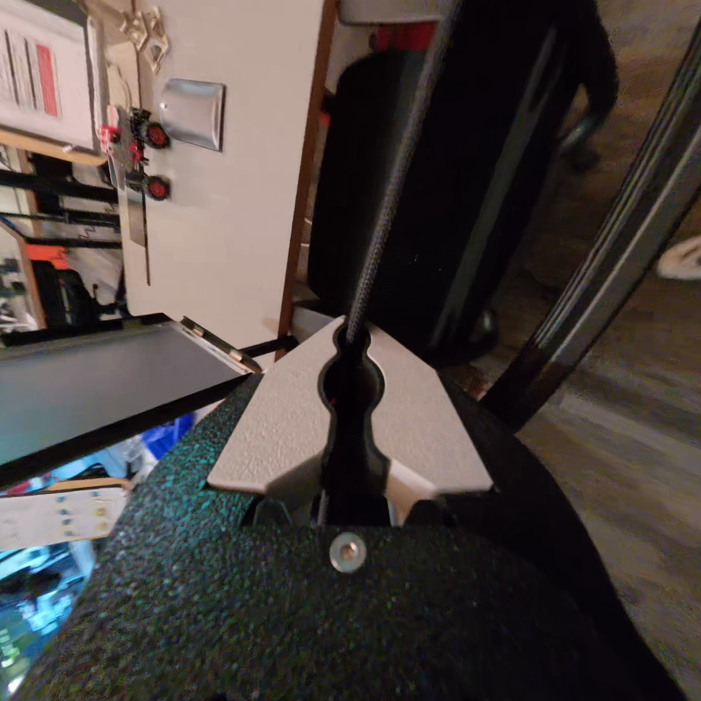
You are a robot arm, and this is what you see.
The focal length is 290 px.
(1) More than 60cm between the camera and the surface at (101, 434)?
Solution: no
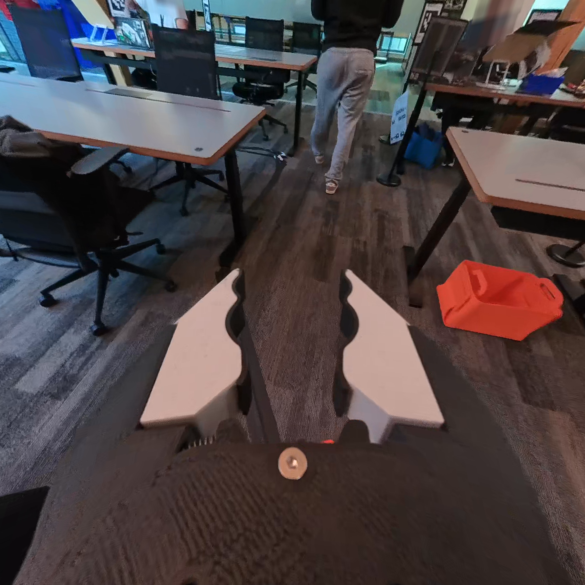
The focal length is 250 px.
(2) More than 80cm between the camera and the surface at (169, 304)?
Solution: yes
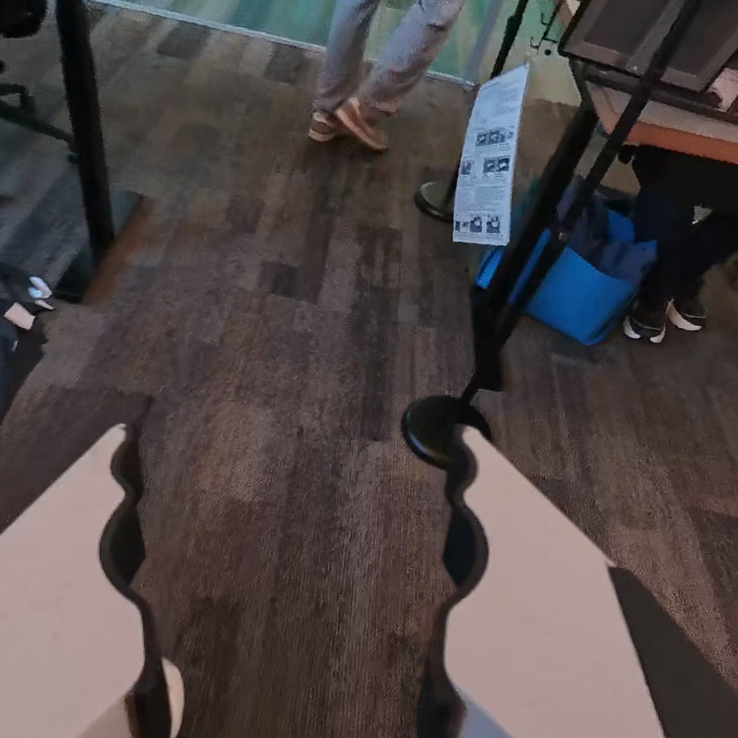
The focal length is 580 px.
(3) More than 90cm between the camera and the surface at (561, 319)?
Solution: yes
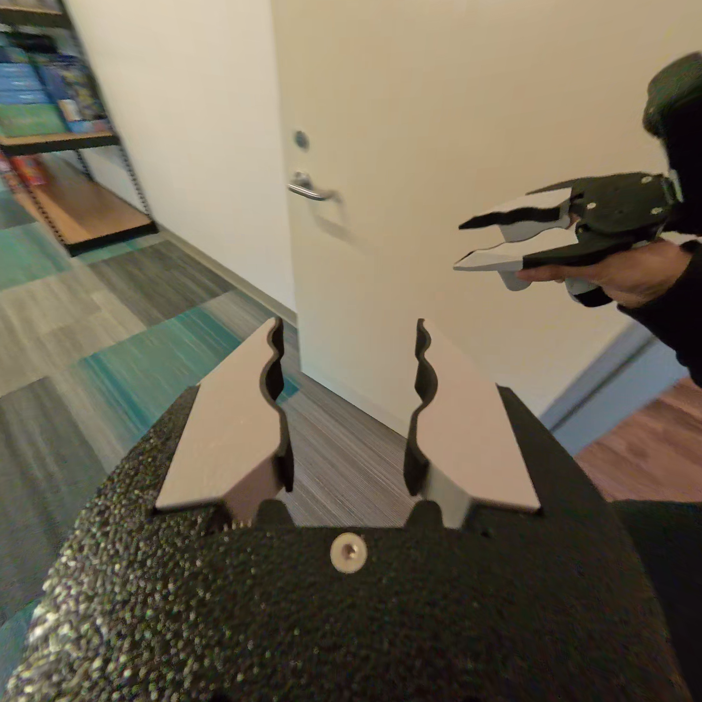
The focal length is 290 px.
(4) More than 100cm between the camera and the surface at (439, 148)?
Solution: no
